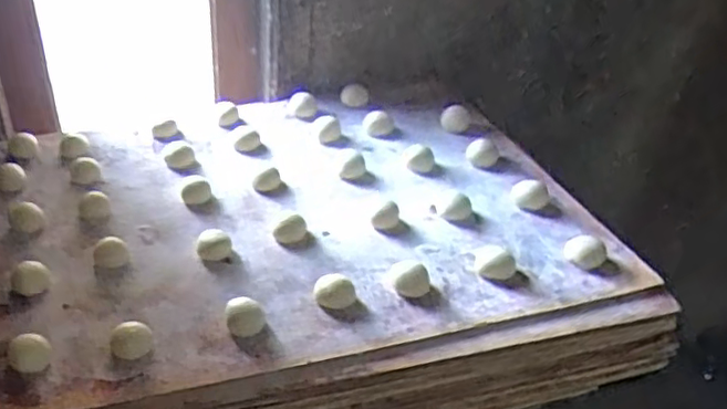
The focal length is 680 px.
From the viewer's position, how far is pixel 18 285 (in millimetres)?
560

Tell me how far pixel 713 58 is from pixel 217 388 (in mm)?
1029

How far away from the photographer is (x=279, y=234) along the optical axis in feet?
2.148

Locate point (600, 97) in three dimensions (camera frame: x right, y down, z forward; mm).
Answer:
(360, -163, 1188)

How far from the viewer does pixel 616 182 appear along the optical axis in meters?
1.321

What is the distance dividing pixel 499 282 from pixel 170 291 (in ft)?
0.960

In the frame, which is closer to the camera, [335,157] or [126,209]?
[126,209]

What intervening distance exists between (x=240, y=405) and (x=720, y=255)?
47.67 inches

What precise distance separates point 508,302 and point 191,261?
0.927ft

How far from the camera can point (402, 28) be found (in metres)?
0.927

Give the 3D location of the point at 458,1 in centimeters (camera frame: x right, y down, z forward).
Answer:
(11.2, -25.4, 93.3)

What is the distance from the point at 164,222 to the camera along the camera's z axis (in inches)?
26.09

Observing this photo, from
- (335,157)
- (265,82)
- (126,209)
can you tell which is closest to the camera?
(126,209)

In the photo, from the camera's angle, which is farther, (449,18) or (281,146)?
(449,18)

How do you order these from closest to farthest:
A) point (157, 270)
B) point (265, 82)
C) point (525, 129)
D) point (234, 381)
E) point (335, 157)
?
point (234, 381), point (157, 270), point (335, 157), point (265, 82), point (525, 129)

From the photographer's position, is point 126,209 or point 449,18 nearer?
point 126,209

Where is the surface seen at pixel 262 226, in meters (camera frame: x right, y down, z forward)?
(-0.100, 0.021, 0.668)

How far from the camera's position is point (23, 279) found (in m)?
0.563

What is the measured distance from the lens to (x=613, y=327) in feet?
2.048

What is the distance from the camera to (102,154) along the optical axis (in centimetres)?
75.4

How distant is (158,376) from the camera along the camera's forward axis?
1.650 ft

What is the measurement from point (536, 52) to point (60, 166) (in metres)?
0.687

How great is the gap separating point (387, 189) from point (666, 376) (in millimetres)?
1100
